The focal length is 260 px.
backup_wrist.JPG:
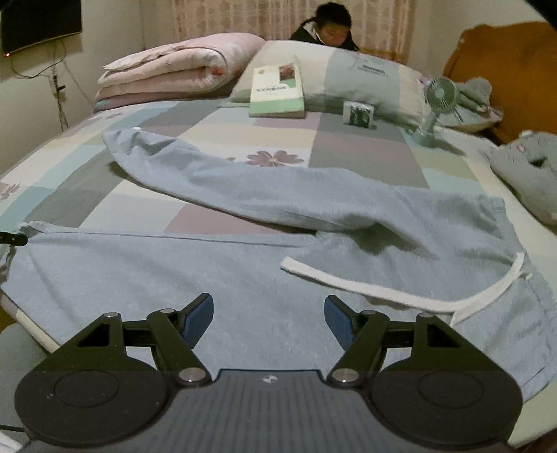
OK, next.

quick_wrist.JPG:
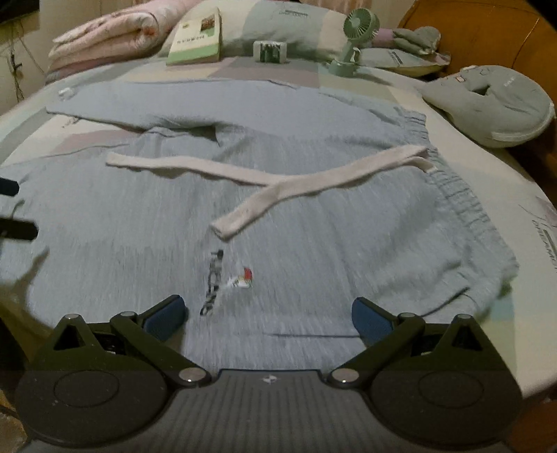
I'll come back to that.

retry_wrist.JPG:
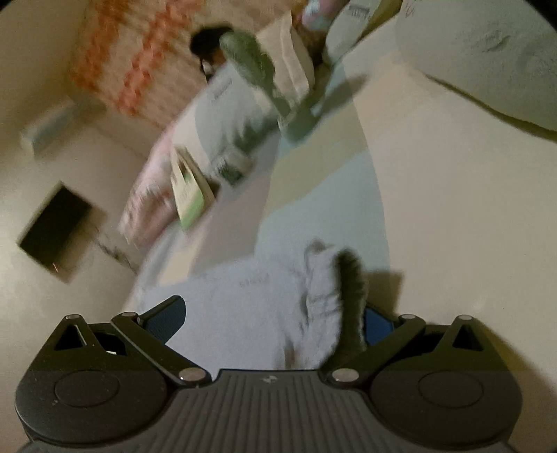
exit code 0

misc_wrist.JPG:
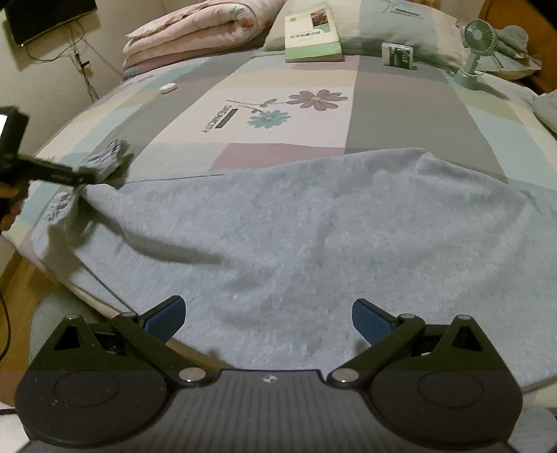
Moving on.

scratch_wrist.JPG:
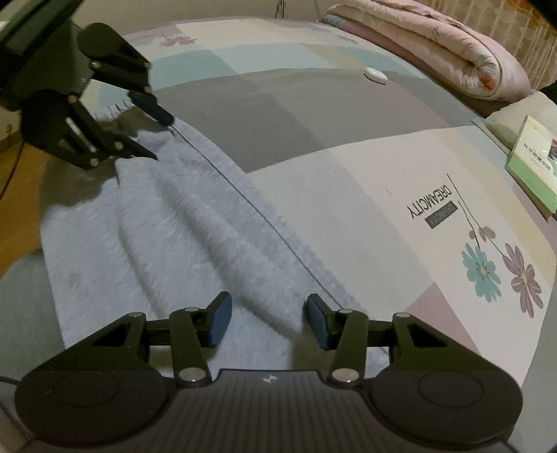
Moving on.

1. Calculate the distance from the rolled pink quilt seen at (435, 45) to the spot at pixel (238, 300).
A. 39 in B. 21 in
A
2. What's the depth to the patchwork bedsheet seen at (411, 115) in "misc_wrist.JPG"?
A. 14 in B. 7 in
A
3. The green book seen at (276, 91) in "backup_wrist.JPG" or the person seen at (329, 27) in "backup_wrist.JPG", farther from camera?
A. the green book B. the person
B
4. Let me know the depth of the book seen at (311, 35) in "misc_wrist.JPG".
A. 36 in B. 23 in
B
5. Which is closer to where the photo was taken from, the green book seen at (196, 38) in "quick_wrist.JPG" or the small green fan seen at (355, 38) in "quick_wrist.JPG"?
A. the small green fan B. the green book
A
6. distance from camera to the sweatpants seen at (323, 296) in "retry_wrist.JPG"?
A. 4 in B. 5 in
B
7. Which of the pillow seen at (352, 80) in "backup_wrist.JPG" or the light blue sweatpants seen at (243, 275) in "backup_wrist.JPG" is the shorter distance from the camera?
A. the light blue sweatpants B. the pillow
A
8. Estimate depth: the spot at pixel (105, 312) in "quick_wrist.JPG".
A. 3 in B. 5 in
B
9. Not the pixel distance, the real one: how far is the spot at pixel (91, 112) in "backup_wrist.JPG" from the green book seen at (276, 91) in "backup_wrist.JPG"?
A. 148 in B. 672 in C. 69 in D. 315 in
C
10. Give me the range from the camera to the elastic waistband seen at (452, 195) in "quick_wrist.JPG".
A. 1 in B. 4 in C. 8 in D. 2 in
C
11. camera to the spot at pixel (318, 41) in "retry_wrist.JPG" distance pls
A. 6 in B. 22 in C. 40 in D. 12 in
B
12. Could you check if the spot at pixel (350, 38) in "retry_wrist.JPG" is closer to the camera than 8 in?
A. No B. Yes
A
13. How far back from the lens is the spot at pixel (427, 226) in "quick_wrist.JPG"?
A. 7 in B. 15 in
A
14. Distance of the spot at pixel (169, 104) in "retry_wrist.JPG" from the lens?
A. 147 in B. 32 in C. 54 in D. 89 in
D
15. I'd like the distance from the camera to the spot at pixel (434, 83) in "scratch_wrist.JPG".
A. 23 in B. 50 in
A
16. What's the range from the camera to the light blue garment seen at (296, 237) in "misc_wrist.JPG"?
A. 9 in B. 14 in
A
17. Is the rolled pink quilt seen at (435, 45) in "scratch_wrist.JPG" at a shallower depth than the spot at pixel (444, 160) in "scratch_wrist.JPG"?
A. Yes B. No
B
